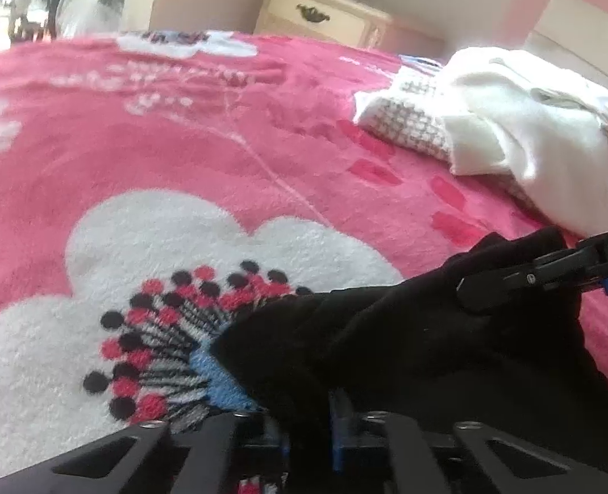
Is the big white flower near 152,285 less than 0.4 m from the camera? yes
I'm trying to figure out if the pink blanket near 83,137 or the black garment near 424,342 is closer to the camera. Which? black garment
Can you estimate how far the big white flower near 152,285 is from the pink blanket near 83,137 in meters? 0.15
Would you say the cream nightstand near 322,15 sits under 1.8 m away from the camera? yes
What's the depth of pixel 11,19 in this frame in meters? 1.41
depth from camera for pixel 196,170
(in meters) 0.29
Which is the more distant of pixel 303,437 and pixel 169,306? pixel 169,306
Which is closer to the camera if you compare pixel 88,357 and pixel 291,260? pixel 88,357
